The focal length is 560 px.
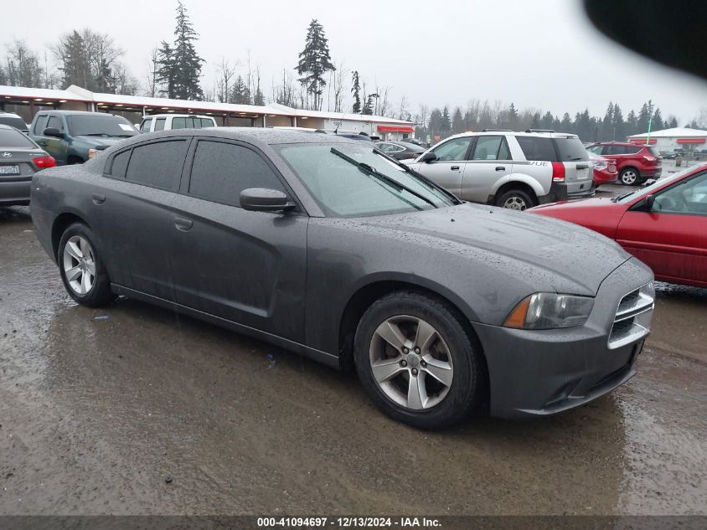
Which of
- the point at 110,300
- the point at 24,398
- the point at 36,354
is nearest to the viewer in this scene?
the point at 24,398

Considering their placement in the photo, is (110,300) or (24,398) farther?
(110,300)

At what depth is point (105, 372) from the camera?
144 inches

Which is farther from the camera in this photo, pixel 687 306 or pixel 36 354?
pixel 687 306

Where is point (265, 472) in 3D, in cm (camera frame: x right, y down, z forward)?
(-41, 97, 262)

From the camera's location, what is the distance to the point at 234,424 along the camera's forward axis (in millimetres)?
3035

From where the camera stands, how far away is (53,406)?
126 inches

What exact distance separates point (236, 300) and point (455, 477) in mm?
1805

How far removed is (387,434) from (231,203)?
1826 mm

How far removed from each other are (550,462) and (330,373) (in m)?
1.50

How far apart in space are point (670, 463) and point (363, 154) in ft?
9.24

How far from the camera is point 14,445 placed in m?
2.81

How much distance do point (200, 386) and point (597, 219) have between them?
4229mm

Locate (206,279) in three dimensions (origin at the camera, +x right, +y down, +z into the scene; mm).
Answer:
(-1002, 97, 3804)

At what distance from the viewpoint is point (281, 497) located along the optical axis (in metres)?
2.45

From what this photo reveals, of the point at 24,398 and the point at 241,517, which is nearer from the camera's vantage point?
the point at 241,517

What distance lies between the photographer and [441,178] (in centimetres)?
1069

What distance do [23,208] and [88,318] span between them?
304 inches

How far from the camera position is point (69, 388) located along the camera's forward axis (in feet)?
11.2

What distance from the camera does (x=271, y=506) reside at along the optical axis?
239 centimetres

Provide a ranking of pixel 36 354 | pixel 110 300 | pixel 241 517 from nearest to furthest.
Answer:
1. pixel 241 517
2. pixel 36 354
3. pixel 110 300

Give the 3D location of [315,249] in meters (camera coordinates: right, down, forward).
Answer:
(-0.22, -0.09, 3.29)

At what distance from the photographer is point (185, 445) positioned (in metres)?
2.84
